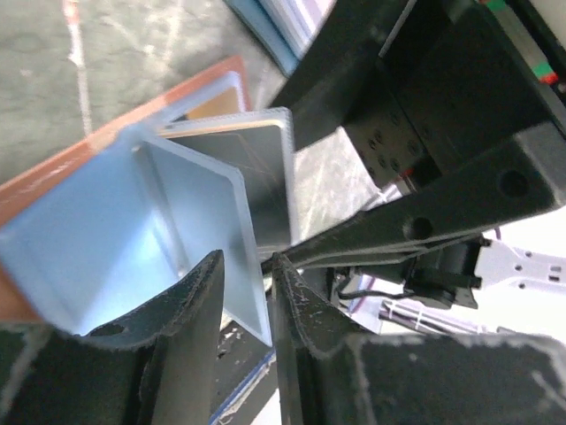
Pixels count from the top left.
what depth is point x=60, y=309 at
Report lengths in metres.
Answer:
0.13 m.
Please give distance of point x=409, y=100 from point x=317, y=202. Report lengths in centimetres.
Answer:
22 cm.
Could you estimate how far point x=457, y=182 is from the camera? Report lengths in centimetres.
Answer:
12 cm.
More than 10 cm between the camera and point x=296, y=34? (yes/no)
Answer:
Yes.
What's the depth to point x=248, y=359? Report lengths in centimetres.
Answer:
31 cm.
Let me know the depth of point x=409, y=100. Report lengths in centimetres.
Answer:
15 cm.
